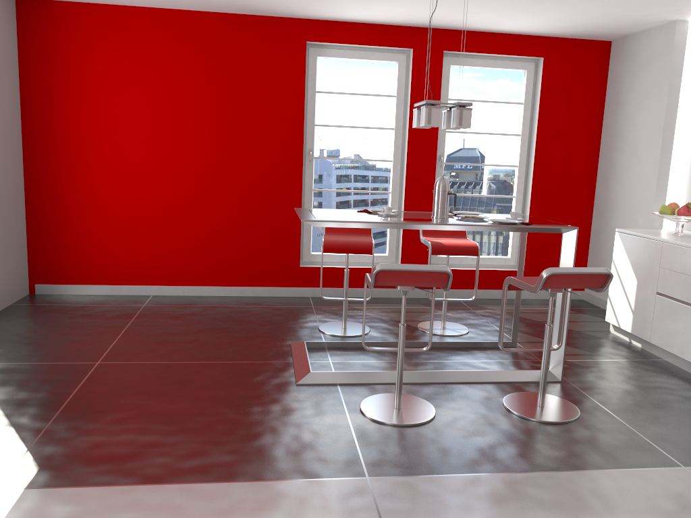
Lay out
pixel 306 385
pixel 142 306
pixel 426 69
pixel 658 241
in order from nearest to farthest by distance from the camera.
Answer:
pixel 306 385, pixel 658 241, pixel 142 306, pixel 426 69

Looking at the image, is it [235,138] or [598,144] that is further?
[598,144]

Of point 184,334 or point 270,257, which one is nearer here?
point 184,334

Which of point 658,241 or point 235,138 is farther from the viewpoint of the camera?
point 235,138

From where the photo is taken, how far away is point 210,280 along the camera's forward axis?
5748mm

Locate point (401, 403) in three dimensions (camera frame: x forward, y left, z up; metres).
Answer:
(3.37, -0.32, -0.81)

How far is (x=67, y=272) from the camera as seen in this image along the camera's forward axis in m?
5.56

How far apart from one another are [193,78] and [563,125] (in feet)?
11.8

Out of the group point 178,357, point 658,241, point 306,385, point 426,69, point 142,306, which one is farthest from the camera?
point 426,69

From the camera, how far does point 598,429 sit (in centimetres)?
316

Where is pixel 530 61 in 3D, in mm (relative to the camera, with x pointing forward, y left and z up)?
(5928, -1828, 1955)

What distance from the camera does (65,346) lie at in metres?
4.13

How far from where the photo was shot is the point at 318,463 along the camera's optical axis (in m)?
2.69

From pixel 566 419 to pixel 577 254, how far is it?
333cm

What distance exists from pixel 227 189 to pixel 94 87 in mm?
1451

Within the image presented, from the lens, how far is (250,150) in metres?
5.59

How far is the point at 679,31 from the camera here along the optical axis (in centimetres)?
496

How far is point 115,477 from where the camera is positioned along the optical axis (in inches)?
98.8

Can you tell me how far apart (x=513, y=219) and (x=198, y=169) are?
3022mm

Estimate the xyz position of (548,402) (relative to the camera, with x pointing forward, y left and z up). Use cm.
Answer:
(347, -118, -83)

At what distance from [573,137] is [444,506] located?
4.61 m

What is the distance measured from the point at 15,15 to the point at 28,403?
363cm

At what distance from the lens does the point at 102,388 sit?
3425mm
